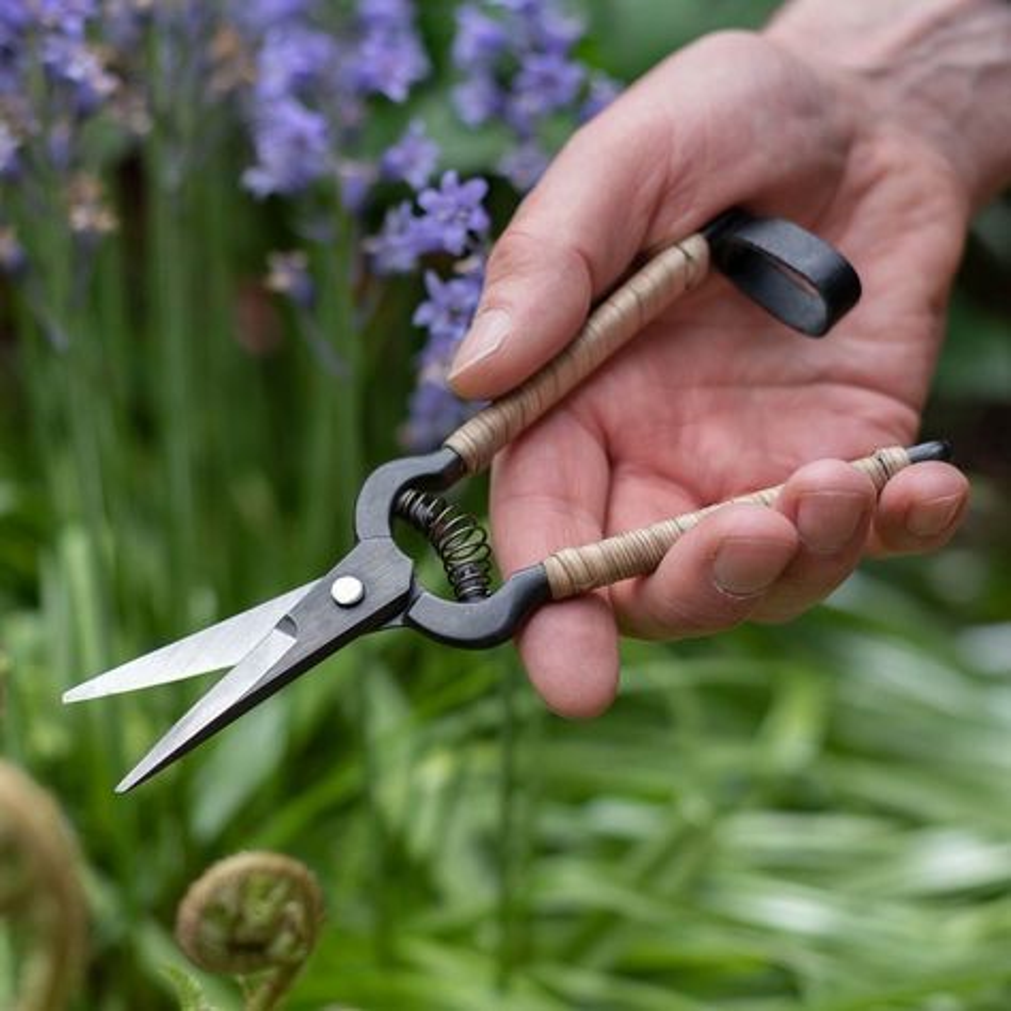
How far from the camera would you say the garden snips is? Use m.
Answer: 0.54
Are the camera and the metal spring coil separated by more than 0.94 metres? (Y/N)
Answer: N.
State how much farther from the camera the spot at (766, 203) is than the leather cord wrap at (666, 532). Use m.
Answer: 0.11
how about the flower cluster at (444, 299), is it farther than 0.8 metres from the camera
(Y/N)
Answer: N.
